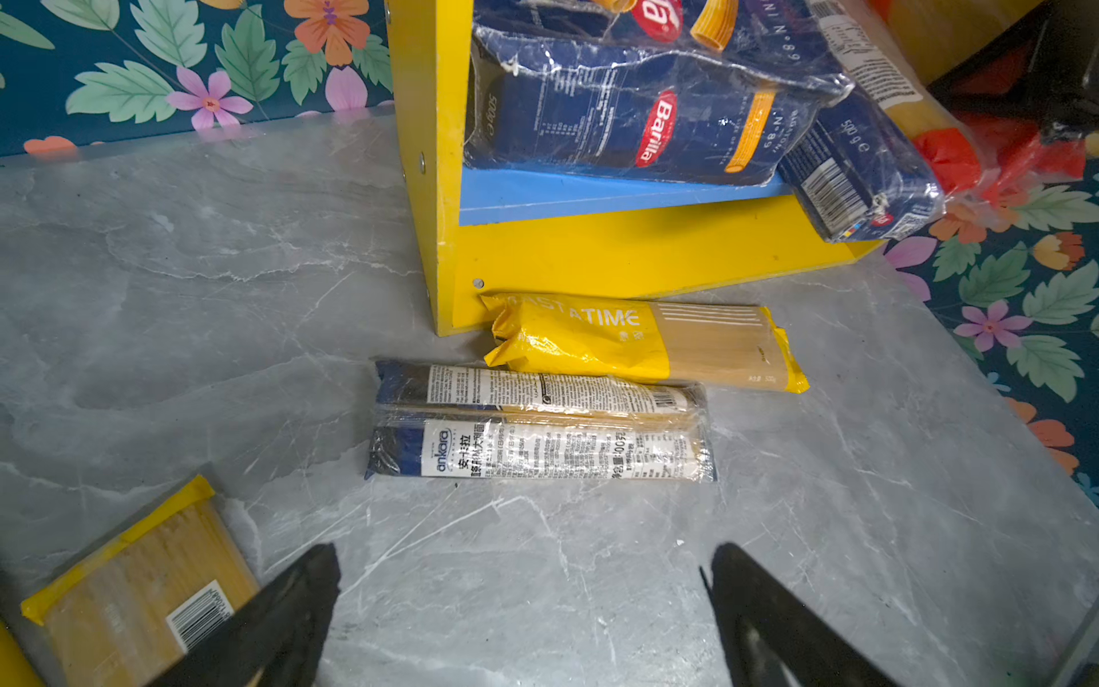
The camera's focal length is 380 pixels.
[request] Compared with 9 centimeters, is the yellow-ended bag at [562, 335] wider? True or false?
[reply] False.
[request] Toward which side of the frame must the yellow-ended bag at [562, 335] be moved to get to the barcode bag at [135, 604]? Say left or right.
[reply] Left.
